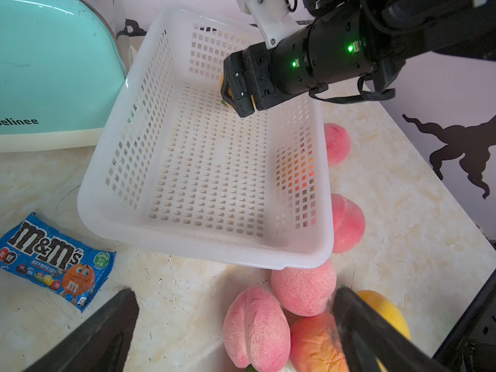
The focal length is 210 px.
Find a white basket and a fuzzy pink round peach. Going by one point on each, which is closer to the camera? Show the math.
White basket: at (199, 181), depth ≈ 32.9 cm
Fuzzy pink round peach: at (256, 327), depth ≈ 21.6 cm
Compare the depths: 21.6 < 32.9
Answer: fuzzy pink round peach
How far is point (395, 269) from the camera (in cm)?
37.0
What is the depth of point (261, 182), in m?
0.365
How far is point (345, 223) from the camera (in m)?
0.293
